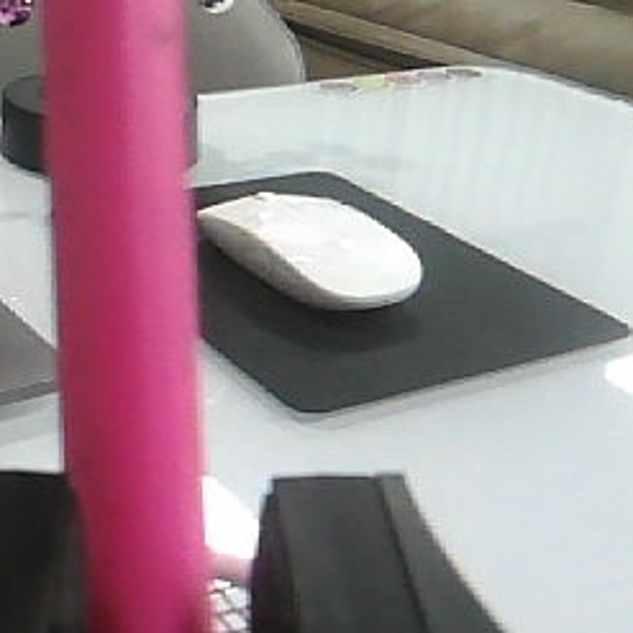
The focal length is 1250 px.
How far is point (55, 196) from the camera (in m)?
0.11
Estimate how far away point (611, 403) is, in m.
0.45
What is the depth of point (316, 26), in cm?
160.7
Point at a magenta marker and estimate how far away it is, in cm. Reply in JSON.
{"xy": [116, 39], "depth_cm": 10.6}
